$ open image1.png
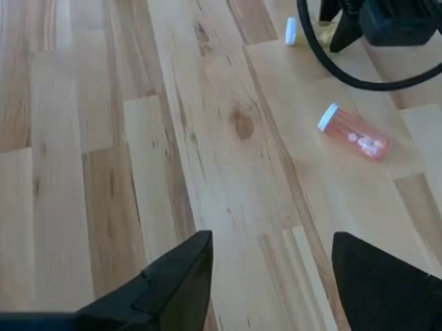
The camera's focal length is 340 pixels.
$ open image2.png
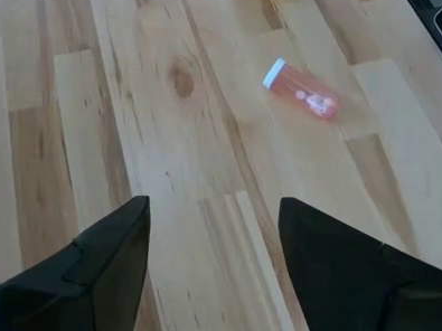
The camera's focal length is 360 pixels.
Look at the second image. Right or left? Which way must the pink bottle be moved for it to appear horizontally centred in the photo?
left
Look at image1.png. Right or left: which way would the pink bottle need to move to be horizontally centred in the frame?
left
